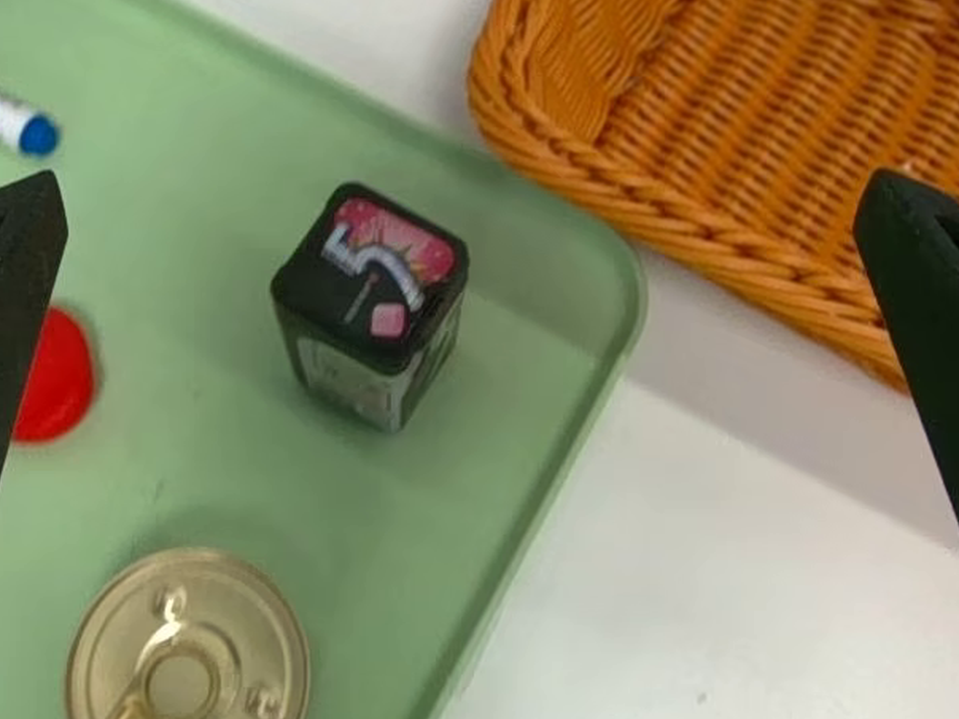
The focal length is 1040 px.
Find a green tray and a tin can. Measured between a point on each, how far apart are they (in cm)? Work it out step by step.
Green tray: at (213, 136), depth ≈ 37.8 cm
Tin can: at (186, 684), depth ≈ 27.4 cm
Gap across the image ≈ 15.8 cm
Depth gap = 37.8 - 27.4 = 10.4 cm
Distance = √(gap across the image² + depth gap²) = √(15.8² + 10.4²) = 18.9 cm
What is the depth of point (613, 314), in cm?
34.9
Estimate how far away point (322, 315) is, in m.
0.266
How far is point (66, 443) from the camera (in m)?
0.335
